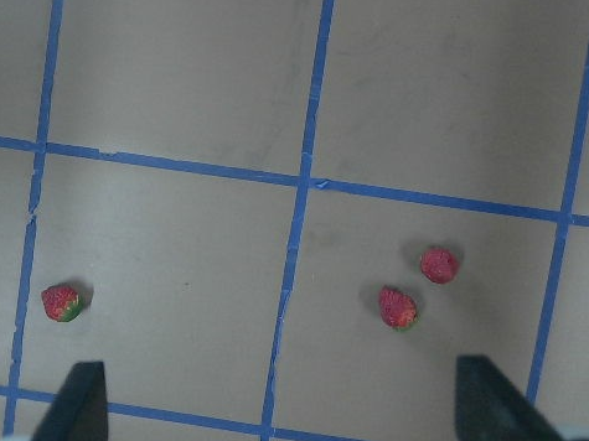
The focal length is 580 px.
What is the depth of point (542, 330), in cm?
52.2
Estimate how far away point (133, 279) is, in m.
0.533
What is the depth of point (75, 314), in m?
0.518
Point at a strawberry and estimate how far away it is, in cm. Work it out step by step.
Position in the image: (62, 302)
Opposite edges: (53, 287), (70, 320)
Span in pixels = √((70 − 53)² + (320 − 287)²) = 37 px
Physical span ≈ 3.3 cm
Depth = focal length × physical span ÷ span in pixels = 580 × 3.3 ÷ 37 = 51.7 cm
